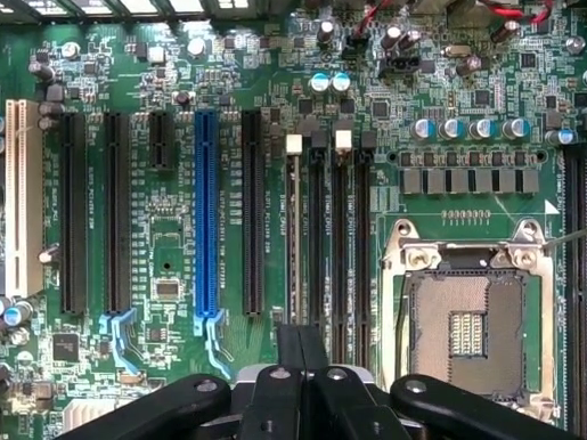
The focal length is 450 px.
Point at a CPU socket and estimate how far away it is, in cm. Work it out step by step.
Pixel: (464, 332)
Edges: (381, 319), (553, 319)
Span in pixels = 553 - 381 = 172 px
Real span ≈ 7.8 cm
Distance = focal length × real span / span in pixels = 450 × 7.8 / 172 = 20.4 cm
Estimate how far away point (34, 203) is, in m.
0.201
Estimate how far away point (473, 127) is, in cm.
20.0
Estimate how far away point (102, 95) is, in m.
0.209
